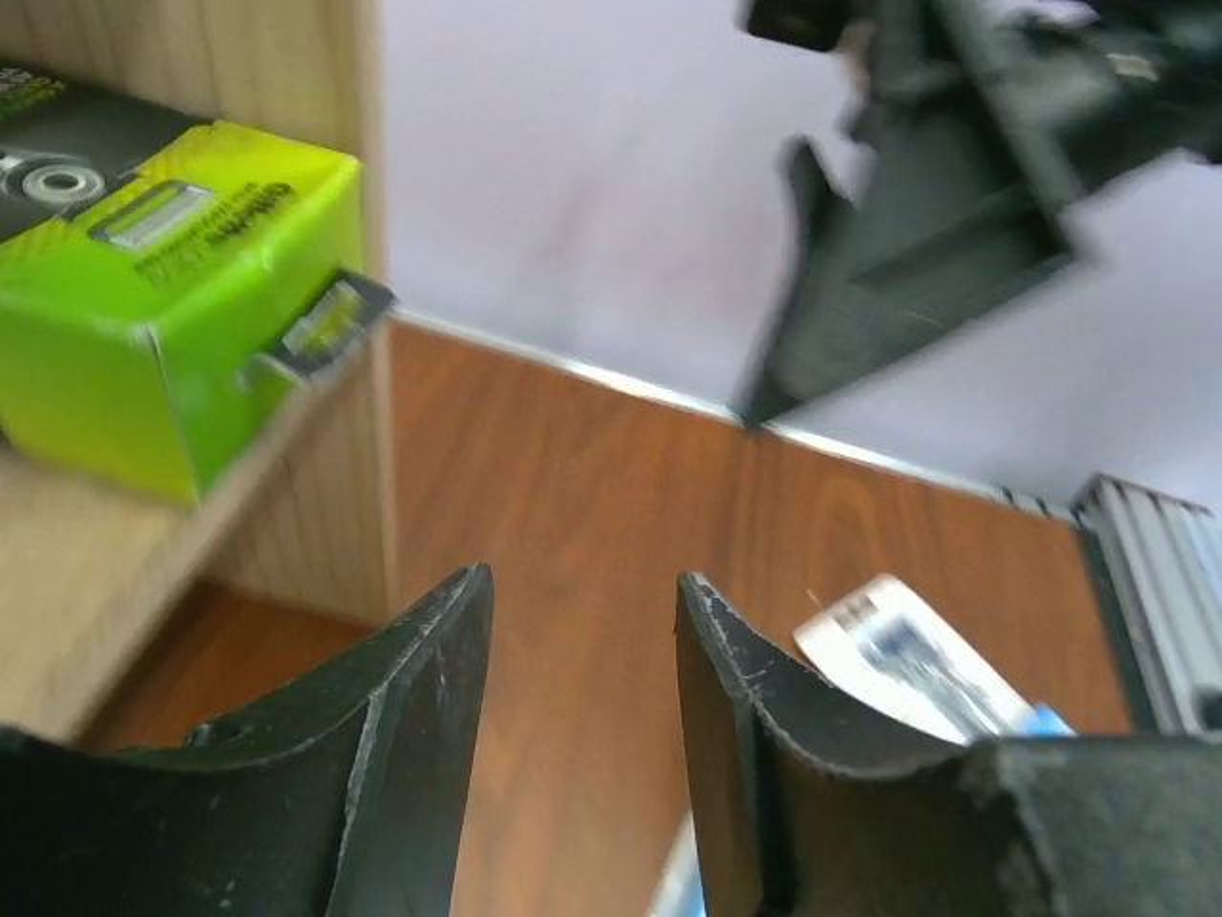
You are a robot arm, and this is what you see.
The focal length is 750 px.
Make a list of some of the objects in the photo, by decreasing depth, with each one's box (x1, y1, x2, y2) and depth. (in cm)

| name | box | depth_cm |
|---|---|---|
| gray metal rack | [1075, 476, 1222, 734] | 57.2 |
| wooden shelf | [0, 0, 386, 275] | 21.2 |
| wooden shelf | [0, 355, 393, 737] | 17.3 |
| green and black box | [0, 63, 391, 502] | 16.9 |

